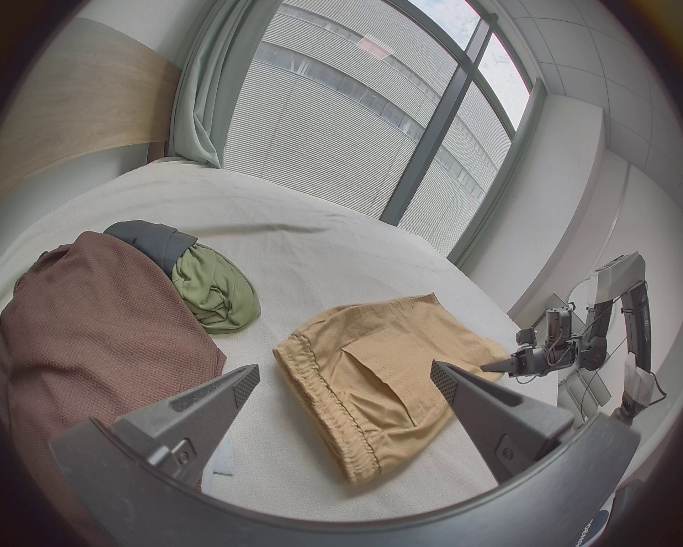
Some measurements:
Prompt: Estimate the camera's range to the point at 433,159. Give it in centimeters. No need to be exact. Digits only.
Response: 122

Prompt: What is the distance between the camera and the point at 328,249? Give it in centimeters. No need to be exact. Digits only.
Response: 49

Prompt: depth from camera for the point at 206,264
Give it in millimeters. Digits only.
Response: 207

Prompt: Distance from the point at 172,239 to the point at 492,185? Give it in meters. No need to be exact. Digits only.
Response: 2.36

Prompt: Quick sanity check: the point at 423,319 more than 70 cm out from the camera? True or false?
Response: False.

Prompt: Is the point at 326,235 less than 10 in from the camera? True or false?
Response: False.

